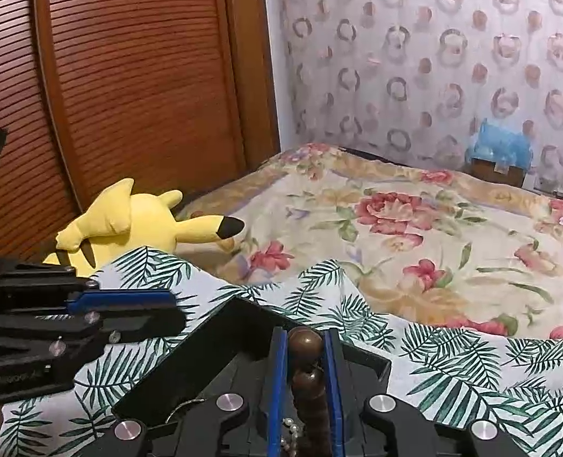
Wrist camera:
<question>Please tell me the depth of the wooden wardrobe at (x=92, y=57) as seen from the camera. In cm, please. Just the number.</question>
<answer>76</answer>
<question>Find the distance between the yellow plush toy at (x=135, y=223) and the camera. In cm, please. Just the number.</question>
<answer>69</answer>
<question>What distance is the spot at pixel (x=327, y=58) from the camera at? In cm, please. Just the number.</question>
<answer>192</answer>
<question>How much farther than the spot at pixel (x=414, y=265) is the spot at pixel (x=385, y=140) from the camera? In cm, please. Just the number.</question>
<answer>120</answer>
